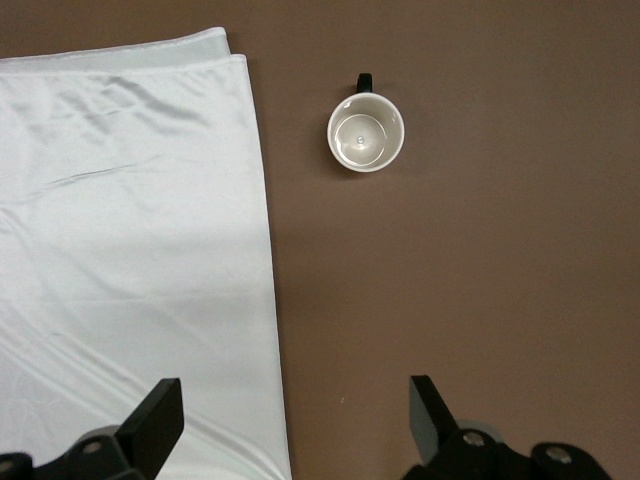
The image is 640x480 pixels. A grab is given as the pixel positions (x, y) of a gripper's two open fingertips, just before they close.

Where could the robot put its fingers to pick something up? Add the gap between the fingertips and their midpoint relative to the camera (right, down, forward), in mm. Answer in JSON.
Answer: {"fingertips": [[381, 148], [400, 161]], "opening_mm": 30, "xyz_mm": [90, -114, 507]}

